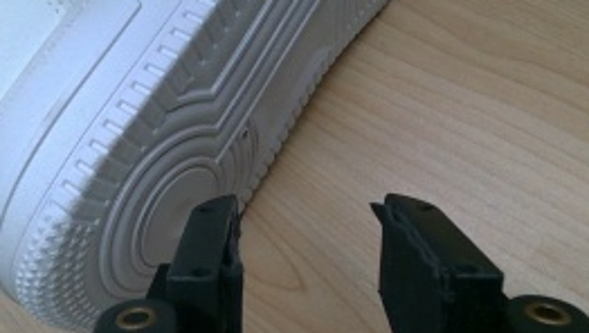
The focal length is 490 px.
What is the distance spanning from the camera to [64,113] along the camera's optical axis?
0.109m

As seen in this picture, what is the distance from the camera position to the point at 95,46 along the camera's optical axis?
11.5cm

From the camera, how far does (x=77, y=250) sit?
0.355ft

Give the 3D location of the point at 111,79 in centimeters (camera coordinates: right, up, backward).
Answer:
(-4.2, 2.0, -11.1)

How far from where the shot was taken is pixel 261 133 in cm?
16.0

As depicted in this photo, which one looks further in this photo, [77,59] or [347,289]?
[347,289]

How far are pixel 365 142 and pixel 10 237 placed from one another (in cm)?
12.8

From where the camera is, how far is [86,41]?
0.379ft

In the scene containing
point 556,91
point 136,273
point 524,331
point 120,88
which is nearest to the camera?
point 524,331

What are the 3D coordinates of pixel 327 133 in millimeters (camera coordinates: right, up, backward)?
(13, 13, -196)

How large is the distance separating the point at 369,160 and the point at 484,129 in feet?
0.149

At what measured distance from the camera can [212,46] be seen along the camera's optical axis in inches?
4.72

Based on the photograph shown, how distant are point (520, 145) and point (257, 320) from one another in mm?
116

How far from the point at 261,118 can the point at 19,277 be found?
0.269 feet

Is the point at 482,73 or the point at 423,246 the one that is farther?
the point at 482,73

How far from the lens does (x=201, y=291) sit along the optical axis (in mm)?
71

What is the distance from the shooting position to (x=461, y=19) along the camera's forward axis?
216 millimetres

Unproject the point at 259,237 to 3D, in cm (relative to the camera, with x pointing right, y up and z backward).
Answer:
(-1.3, -2.6, -17.9)

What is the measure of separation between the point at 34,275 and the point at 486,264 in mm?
94

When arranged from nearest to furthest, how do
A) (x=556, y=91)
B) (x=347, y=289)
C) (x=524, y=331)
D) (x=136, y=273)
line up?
(x=524, y=331)
(x=136, y=273)
(x=347, y=289)
(x=556, y=91)

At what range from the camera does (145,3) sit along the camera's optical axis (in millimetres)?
117
